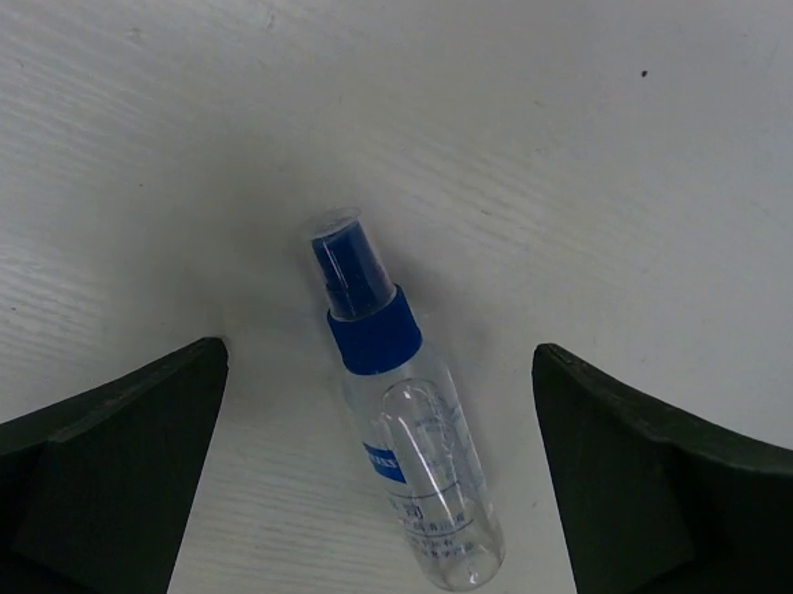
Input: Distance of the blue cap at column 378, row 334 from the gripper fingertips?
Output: 0.4 inches
